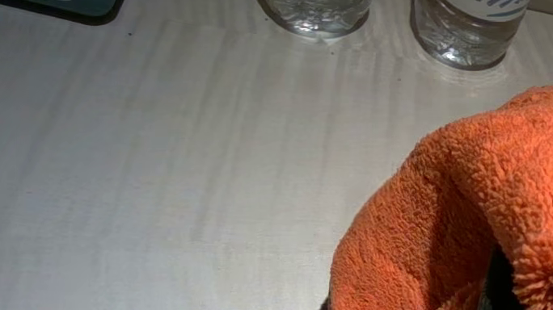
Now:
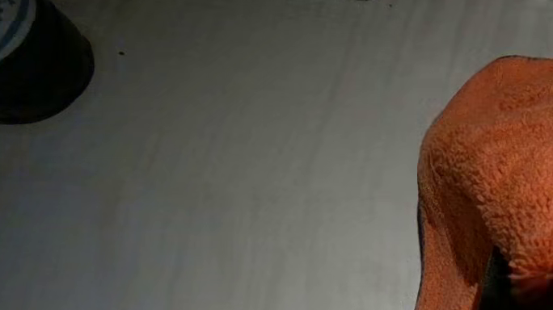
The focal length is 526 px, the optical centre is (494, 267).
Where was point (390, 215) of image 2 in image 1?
[125, 263]
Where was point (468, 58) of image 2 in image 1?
[227, 94]
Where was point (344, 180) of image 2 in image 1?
[60, 225]
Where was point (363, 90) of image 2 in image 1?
[90, 123]
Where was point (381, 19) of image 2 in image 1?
[116, 48]
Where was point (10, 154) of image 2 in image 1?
out of view
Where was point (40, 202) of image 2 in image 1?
out of view
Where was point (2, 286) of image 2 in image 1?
out of view
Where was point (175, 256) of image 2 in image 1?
out of view
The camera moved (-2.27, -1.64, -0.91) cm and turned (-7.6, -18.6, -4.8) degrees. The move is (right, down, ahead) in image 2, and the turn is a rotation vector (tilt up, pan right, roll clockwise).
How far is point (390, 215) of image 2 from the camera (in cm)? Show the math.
Same point in image 1: (125, 263)
Lens distortion: small
With the camera's turn undone = (125, 263) rotated by (7.6, 18.6, 4.8) degrees = (340, 178)
Shift in x = 340 - 390 = -50 px
Pixels from centre = 340 - 494 = -154 px
Depth = (focal length * move right - pixels from centre * move ahead) / shift = (526 * (-2.27) - (-154) * (-0.91)) / (-50) = (-1194.02 - 140.14) / (-50) = -1334.16 / (-50) = 26.7 cm
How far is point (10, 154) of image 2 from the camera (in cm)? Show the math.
Same point in image 1: out of view, so can't triangulate
Depth: about 25.5 cm
